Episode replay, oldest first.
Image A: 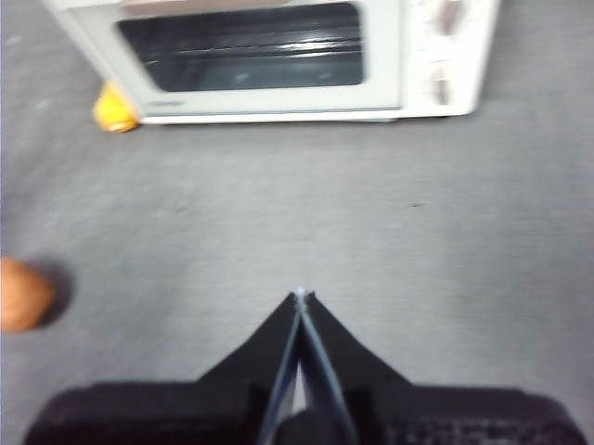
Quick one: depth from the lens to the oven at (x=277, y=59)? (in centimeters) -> About 38.7 cm from the camera.
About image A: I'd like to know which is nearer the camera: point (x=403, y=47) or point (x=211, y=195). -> Point (x=403, y=47) sits closer.
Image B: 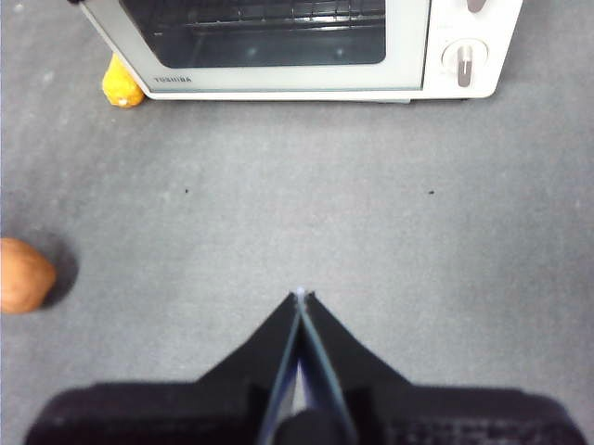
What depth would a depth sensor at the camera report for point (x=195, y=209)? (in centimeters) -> The camera is 42.7 cm from point (x=195, y=209).
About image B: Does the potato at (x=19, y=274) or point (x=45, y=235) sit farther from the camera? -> Point (x=45, y=235) is farther.
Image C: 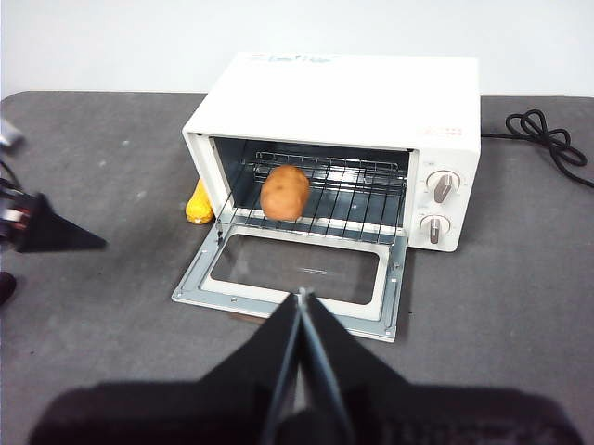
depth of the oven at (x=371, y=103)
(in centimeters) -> It's 52.4 cm away.
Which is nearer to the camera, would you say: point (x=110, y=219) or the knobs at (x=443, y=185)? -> The knobs at (x=443, y=185) are closest.
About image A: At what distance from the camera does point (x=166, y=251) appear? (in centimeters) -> About 42.7 cm.
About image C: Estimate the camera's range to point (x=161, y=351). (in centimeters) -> 54.5 cm, roughly.
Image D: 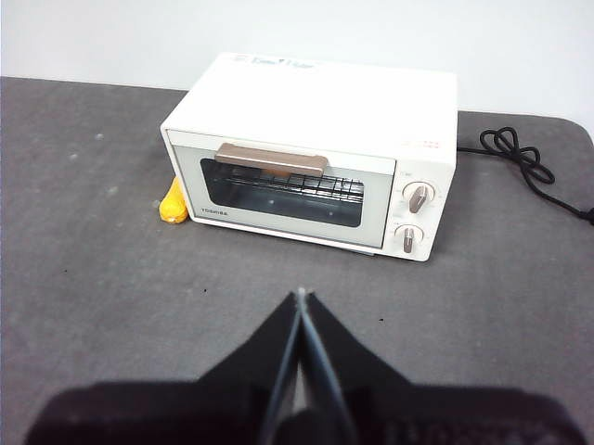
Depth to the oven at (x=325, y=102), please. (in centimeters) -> Estimated at 54.6 cm.
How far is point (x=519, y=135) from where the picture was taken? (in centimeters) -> It's 82.5 cm away.
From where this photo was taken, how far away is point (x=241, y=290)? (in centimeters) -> I'd estimate 59.0 cm.
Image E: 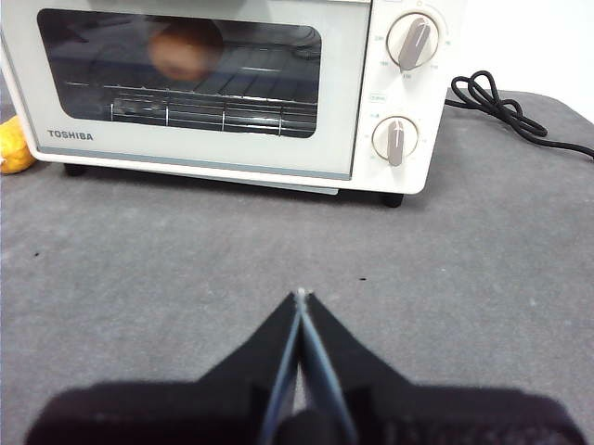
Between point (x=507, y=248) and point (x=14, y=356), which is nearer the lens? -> Pretty sure it's point (x=14, y=356).
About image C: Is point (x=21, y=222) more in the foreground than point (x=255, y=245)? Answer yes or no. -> yes
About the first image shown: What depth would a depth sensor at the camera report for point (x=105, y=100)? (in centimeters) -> Roughly 49.0 cm.
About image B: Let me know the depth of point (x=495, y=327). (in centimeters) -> The depth is 33.4 cm.
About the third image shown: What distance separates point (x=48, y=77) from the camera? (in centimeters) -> About 103.6 cm from the camera.
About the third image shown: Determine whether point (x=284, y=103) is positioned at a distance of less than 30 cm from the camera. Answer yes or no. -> no
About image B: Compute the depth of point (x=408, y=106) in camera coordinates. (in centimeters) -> It's about 43.8 cm away.
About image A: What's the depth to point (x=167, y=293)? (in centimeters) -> Estimated at 40.5 cm.
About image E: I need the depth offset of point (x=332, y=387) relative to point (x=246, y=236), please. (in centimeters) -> Around -27.0 cm, I think.
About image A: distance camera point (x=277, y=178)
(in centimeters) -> Depth: 44.9 cm.
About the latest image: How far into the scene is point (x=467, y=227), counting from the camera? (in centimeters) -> Around 38.1 cm.
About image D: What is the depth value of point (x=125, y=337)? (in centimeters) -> 54.2 cm or so.
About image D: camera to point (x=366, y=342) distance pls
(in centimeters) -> I'd say 53.4 cm.
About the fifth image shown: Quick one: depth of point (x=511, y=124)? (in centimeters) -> Around 57.2 cm.
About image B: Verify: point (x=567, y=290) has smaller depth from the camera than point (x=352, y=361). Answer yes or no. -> no
